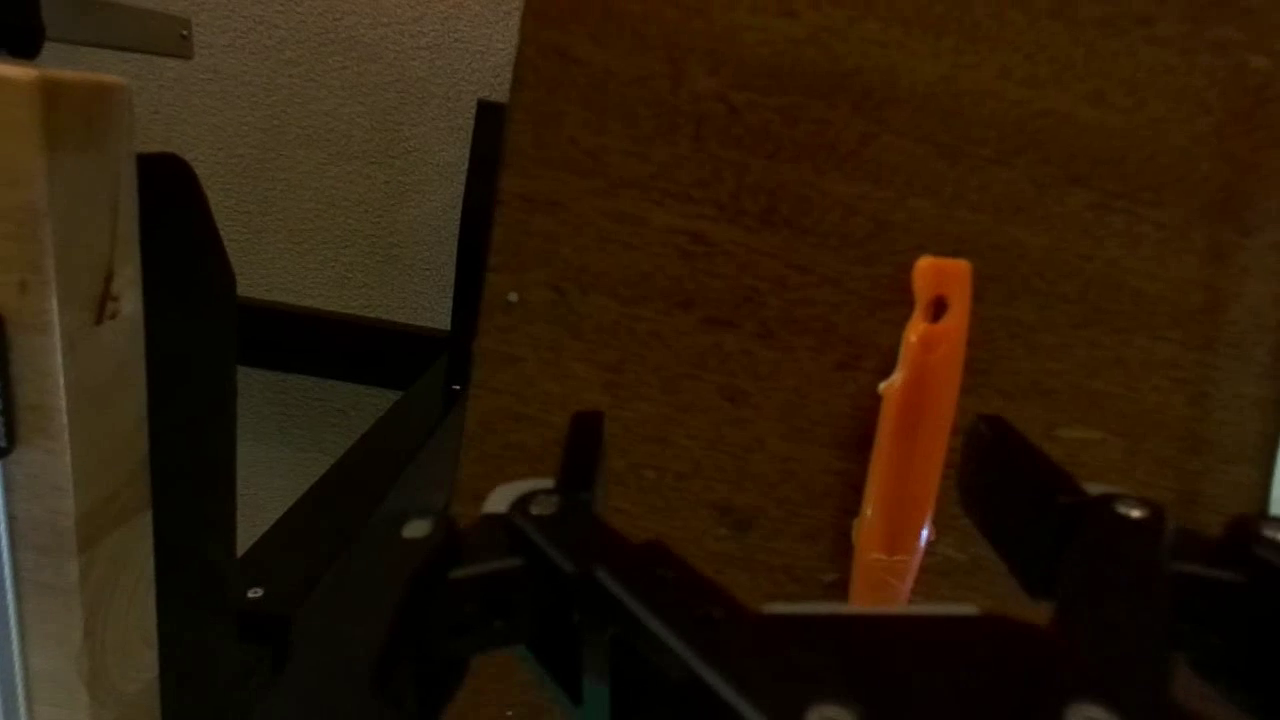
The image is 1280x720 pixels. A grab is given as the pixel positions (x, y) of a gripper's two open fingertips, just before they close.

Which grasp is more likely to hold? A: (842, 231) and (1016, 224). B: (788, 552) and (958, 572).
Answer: B

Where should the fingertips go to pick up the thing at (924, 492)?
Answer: [[825, 430], [984, 431]]

